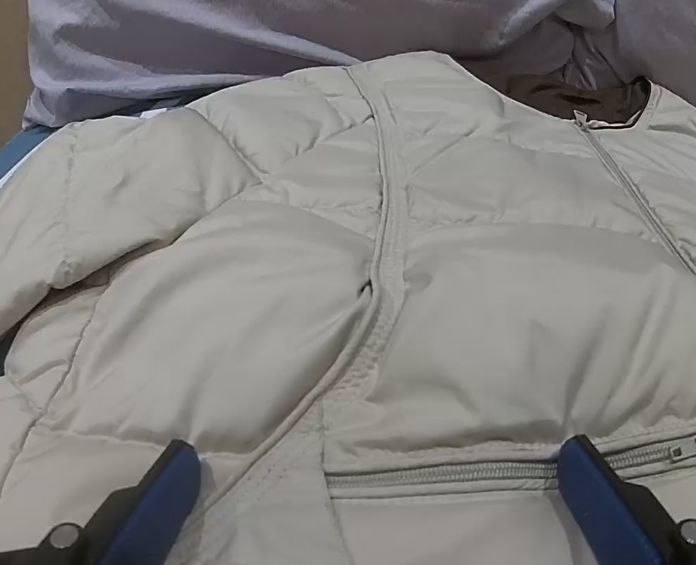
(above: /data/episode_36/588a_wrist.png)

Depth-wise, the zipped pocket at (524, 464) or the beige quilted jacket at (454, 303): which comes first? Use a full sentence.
Between the zipped pocket at (524, 464) and the beige quilted jacket at (454, 303), the one more in the foreground is the zipped pocket.
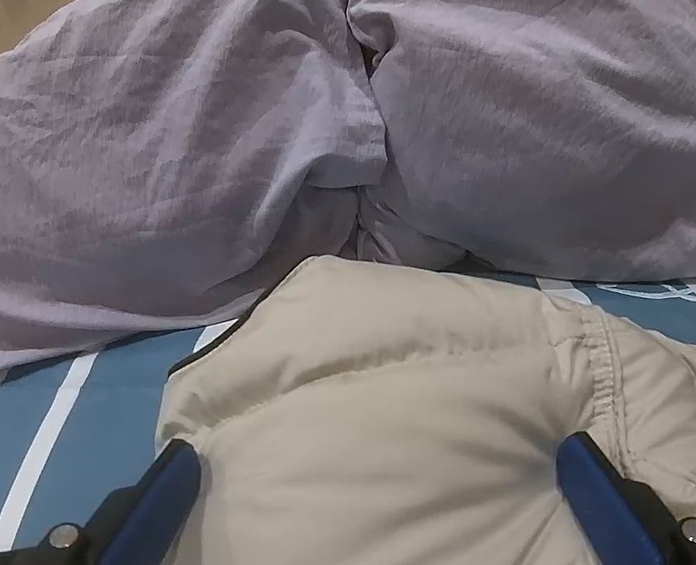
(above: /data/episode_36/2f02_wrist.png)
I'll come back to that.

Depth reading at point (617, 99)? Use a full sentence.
The camera is separated from point (617, 99) by 23 cm.
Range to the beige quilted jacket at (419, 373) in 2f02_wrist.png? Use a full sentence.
The distance between the camera and the beige quilted jacket at (419, 373) in 2f02_wrist.png comes out to 10 cm.
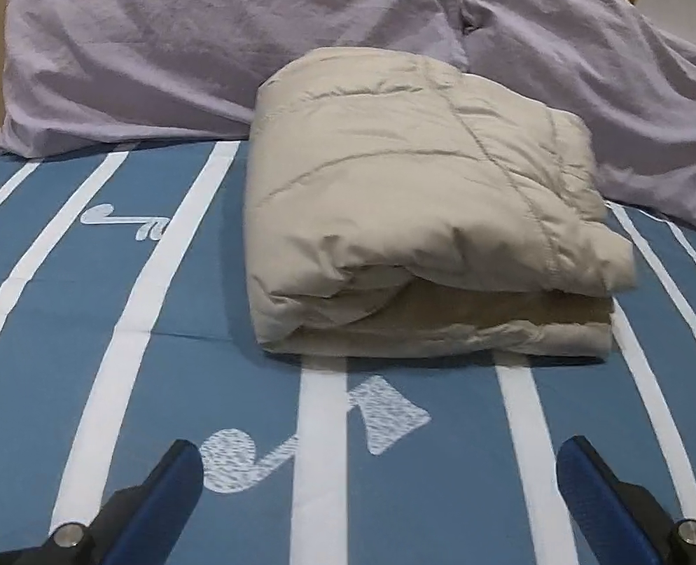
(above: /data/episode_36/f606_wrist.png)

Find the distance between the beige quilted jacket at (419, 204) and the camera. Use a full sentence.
The distance between the camera and the beige quilted jacket at (419, 204) comes out to 22 cm.
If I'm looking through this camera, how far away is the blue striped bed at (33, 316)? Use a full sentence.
From the viewpoint of this photo, the blue striped bed at (33, 316) is 25 cm away.
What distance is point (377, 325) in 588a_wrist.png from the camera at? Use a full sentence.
Point (377, 325) in 588a_wrist.png has a depth from the camera of 13 cm.
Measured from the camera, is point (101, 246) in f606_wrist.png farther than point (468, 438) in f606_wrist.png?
Yes
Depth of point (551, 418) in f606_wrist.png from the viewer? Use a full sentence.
Point (551, 418) in f606_wrist.png lies at roughly 25 cm from the camera.
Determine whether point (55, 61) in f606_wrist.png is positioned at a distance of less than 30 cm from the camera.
No
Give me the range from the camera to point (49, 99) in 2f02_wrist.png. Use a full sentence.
Point (49, 99) in 2f02_wrist.png sits 26 cm from the camera.
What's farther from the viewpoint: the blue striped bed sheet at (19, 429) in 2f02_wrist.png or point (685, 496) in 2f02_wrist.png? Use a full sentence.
Out of the blue striped bed sheet at (19, 429) in 2f02_wrist.png and point (685, 496) in 2f02_wrist.png, the one further from the camera is the blue striped bed sheet at (19, 429) in 2f02_wrist.png.
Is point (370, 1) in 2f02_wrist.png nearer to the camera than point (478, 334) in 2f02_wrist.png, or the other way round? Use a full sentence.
When point (478, 334) in 2f02_wrist.png and point (370, 1) in 2f02_wrist.png are compared by distance to the camera, the closer is point (478, 334) in 2f02_wrist.png.
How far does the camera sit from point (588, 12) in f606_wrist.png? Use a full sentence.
The picture puts point (588, 12) in f606_wrist.png at a depth of 41 cm.
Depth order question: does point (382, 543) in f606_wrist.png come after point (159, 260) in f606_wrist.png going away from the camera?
No
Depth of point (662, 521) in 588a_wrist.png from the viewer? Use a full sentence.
From where the picture was taken, point (662, 521) in 588a_wrist.png is about 6 cm away.
